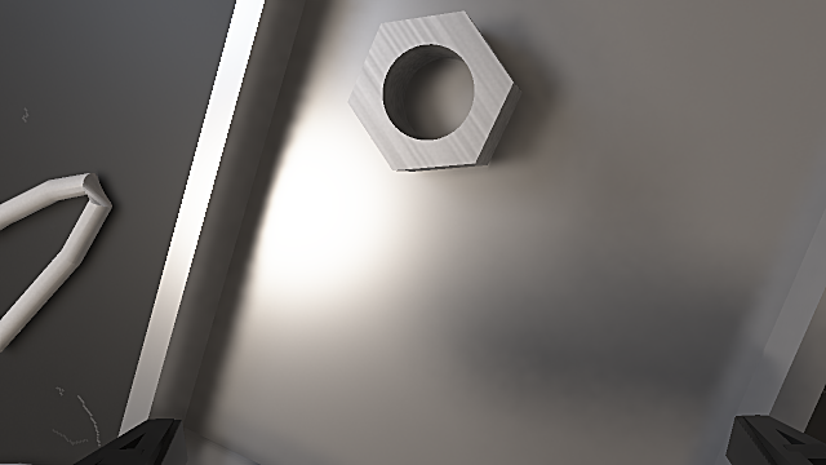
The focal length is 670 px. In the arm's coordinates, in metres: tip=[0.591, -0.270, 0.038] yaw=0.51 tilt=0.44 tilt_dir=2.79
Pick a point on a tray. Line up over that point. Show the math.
Tray: at (513, 268)
Where the gripper would land: (508, 348)
Error right in the picture: about 0.000 m
Error up in the picture: about 0.019 m
Picture right, in the arm's axes = (cos(yaw), sin(yaw)) = (cos(0.51), sin(0.51)) = (0.873, 0.488)
Picture up, in the arm's axes = (-sin(yaw), cos(yaw)) = (-0.488, 0.873)
Move = error right * picture right + error up * picture up = 0.000 * (0.873, 0.488) + 0.019 * (-0.488, 0.873) = (-0.009, 0.017) m
Goal = tip + move = (0.591, -0.270) + (-0.009, 0.017) = (0.582, -0.253) m
Length of the move = sqrt((-0.009)^2 + 0.017^2) = 0.019 m
Already lined up (within 0.02 m)? 0.019 < 0.02, so yes
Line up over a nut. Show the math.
Nut: at (394, 78)
Where the gripper would land: (508, 348)
Error right in the picture: about -0.025 m
Error up in the picture: about 0.063 m
Picture right, in the arm's axes = (cos(yaw), sin(yaw)) = (cos(0.51), sin(0.51)) = (0.873, 0.488)
Picture up, in the arm's axes = (-sin(yaw), cos(yaw)) = (-0.488, 0.873)
Move = error right * picture right + error up * picture up = -0.025 * (0.873, 0.488) + 0.063 * (-0.488, 0.873) = (-0.053, 0.043) m
Goal = tip + move = (0.591, -0.270) + (-0.053, 0.043) = (0.538, -0.227) m
Length of the move = sqrt((-0.053)^2 + 0.043^2) = 0.068 m
Already lined up (within 0.02 m)? 0.068 >= 0.02, so no
